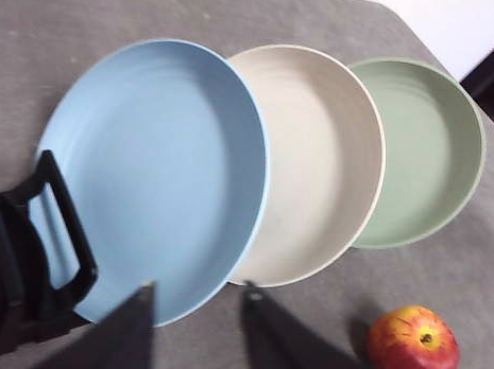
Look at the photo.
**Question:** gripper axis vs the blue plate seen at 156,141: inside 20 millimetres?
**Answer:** nope

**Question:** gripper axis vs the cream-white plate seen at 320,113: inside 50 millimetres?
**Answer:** nope

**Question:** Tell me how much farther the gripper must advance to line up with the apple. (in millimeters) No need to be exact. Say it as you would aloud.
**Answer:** two hundred twenty-eight millimetres

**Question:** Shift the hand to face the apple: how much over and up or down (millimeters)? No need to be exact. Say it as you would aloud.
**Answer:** right one hundred eighty-one millimetres / down one hundred ninety millimetres

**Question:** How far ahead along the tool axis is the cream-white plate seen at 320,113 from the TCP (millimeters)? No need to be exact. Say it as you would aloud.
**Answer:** two hundred eighty-two millimetres

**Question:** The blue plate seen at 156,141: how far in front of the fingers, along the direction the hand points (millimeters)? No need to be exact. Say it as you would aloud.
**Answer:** two hundred thirty-five millimetres

